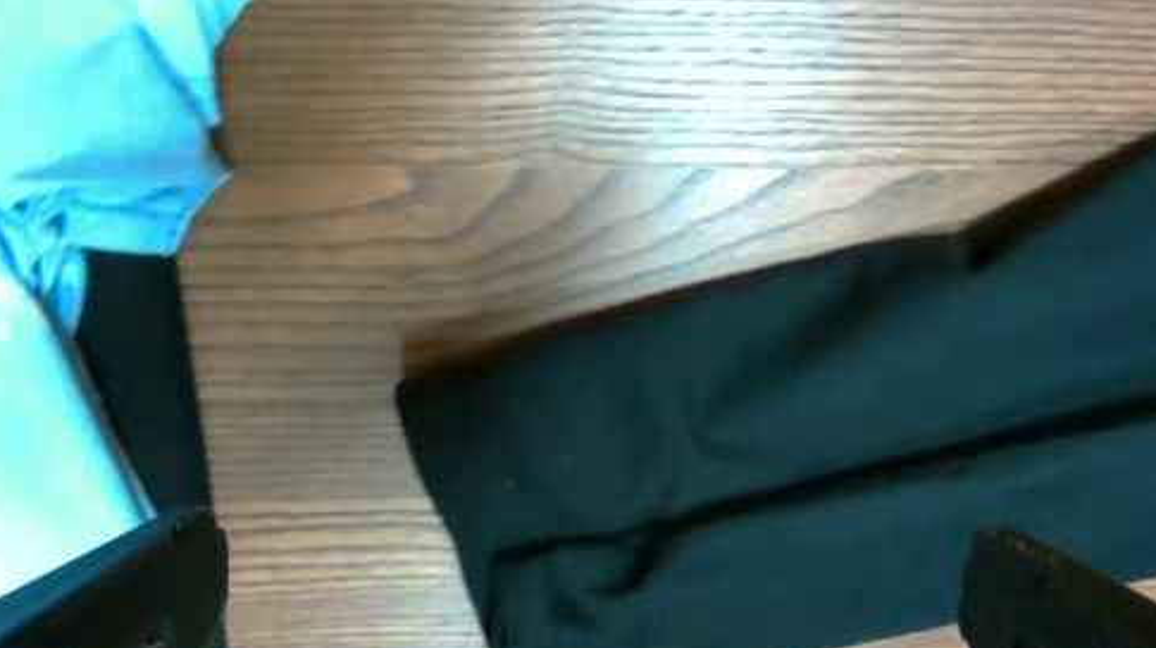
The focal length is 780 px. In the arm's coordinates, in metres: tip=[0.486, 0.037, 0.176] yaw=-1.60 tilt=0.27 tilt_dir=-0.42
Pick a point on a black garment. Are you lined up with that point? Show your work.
Black garment: at (721, 465)
Going straight down, the gripper lands at: (543, 264)
Gap right in the picture ≈ 0.066 m
Gap up in the picture ≈ -0.078 m
Picture right, in the arm's axes = (cos(yaw), sin(yaw)) = (cos(-1.60), sin(-1.60)) = (-0.029, -1.000)
Picture up, in the arm's axes = (-sin(yaw), cos(yaw)) = (1.000, -0.029)
Move = gap right × picture right + gap up × picture up = 0.066 × (-0.029, -1.000) + (-0.078) × (1.000, -0.029) = (-0.080, -0.064) m
Target = tip + move = (0.486, 0.037) + (-0.080, -0.064) = (0.406, -0.027) m
Length of the move = √((-0.080)² + (-0.064)²) = 0.102 m
Lined up (within 0.02 m)? 0.102 ≥ 0.02, so no
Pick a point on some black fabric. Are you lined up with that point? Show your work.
Black fabric: at (132, 332)
Going straight down, the gripper lands at: (543, 264)
Gap right in the picture ≈ -0.137 m
Gap up in the picture ≈ -0.020 m
Picture right, in the arm's axes = (cos(yaw), sin(yaw)) = (cos(-1.60), sin(-1.60)) = (-0.029, -1.000)
Picture up, in the arm's axes = (-sin(yaw), cos(yaw)) = (1.000, -0.029)
Move = gap right × picture right + gap up × picture up = -0.137 × (-0.029, -1.000) + (-0.020) × (1.000, -0.029) = (-0.016, 0.138) m
Target = tip + move = (0.486, 0.037) + (-0.016, 0.138) = (0.470, 0.175) m
Length of the move = √((-0.016)² + 0.138²) = 0.139 m
Lined up (within 0.02 m)? 0.139 ≥ 0.02, so no
